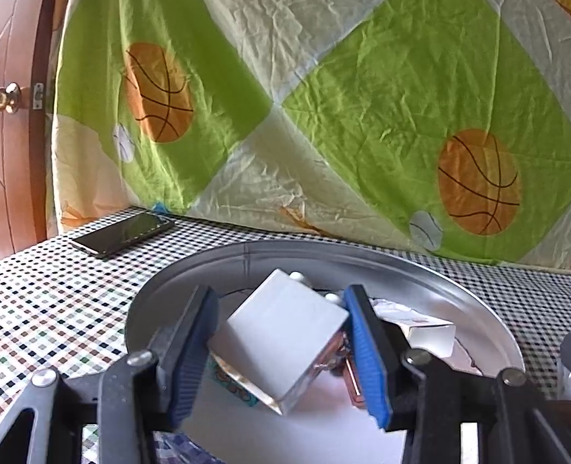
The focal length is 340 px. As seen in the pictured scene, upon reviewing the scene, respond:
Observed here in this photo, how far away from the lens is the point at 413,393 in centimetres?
7.2

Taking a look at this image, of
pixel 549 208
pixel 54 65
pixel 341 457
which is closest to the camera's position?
pixel 341 457

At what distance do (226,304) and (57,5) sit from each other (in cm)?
64.1

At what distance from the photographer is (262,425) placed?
7.35 inches

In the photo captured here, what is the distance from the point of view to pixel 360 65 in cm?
40.6

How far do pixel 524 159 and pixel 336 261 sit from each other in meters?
0.344

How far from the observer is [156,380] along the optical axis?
74 millimetres

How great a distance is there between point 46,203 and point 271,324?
69.1cm

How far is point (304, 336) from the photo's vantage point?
101 millimetres

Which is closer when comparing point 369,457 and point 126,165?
point 369,457

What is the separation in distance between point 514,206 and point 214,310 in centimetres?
49.9

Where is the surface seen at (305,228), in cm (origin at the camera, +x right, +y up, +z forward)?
(3.2, 0.5, 52.6)

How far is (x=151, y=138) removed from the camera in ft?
1.562

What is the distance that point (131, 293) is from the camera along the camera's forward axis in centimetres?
31.6

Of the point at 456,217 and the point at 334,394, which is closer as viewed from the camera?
the point at 334,394

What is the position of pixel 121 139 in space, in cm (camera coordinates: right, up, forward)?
(-28.2, 15.5, 50.5)

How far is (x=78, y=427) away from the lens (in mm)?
63

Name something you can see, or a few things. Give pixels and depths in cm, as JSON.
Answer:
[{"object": "round metal tin", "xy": [459, 292], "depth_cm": 26.0}, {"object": "white box", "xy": [419, 324], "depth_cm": 22.3}, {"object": "phone", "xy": [123, 231], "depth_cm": 44.6}]
